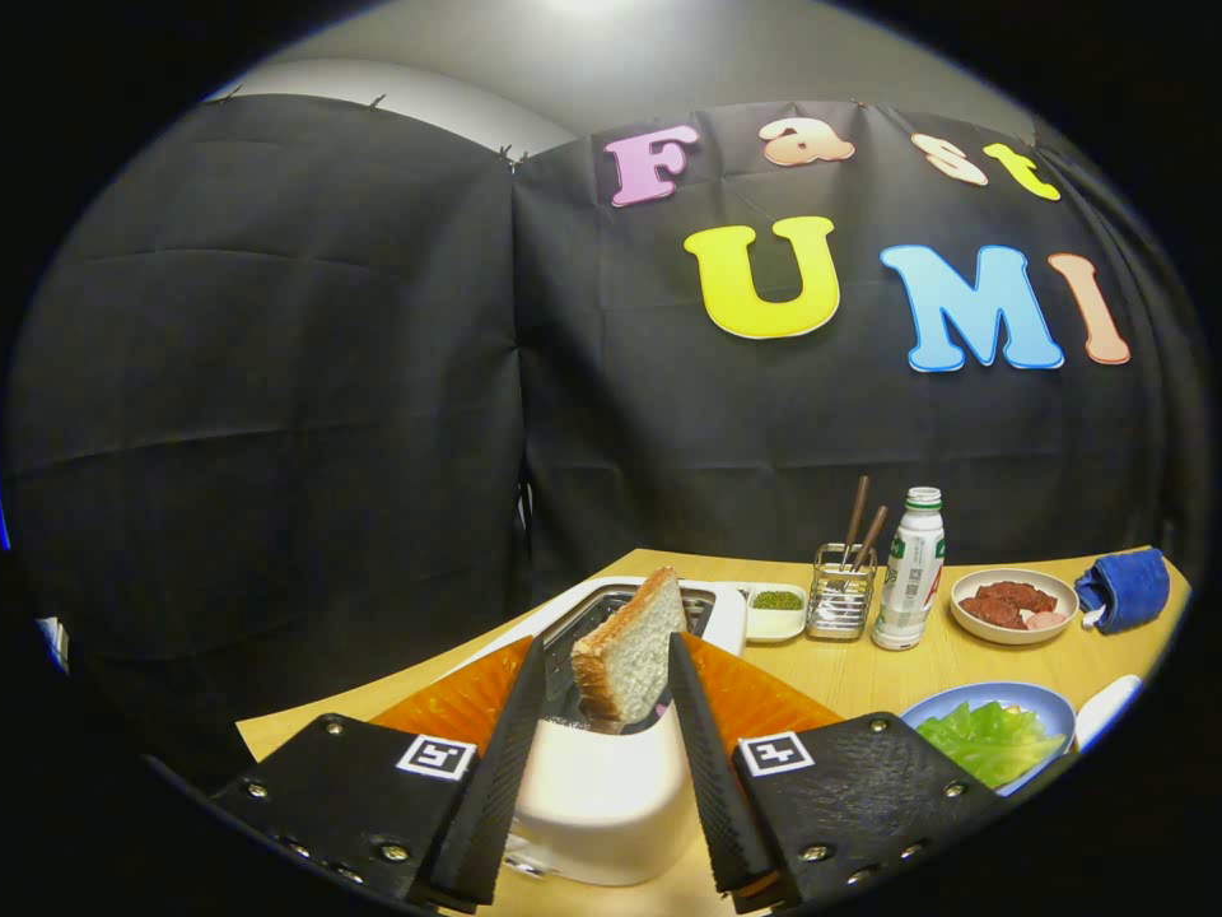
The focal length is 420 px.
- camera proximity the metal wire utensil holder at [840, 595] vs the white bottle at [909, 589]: The white bottle
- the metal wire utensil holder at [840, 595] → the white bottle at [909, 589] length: 91 millimeters
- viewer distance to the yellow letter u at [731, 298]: 755 millimeters
